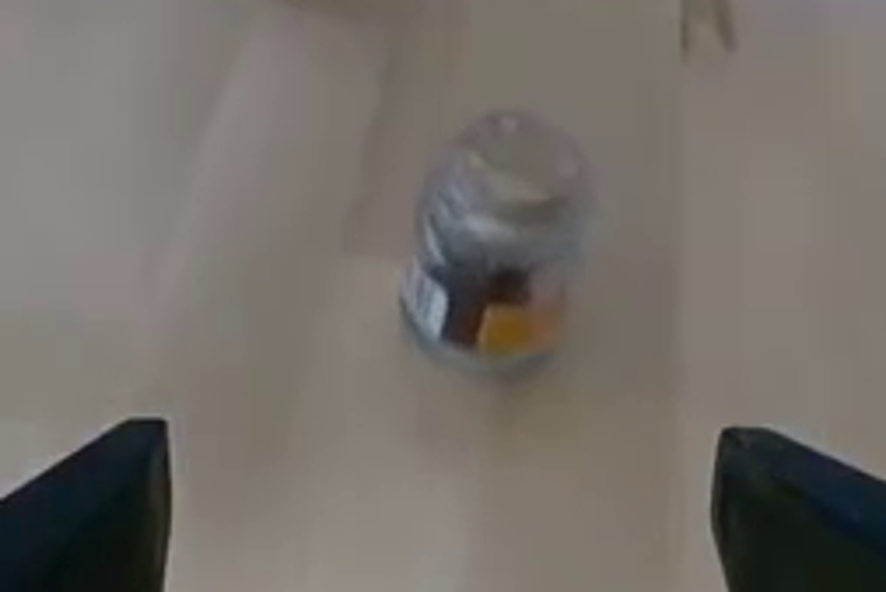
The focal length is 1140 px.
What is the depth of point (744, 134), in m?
0.351
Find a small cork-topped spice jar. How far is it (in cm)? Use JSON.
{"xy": [506, 187], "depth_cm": 25.4}
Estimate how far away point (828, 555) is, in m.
0.085
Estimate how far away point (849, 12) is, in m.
0.391
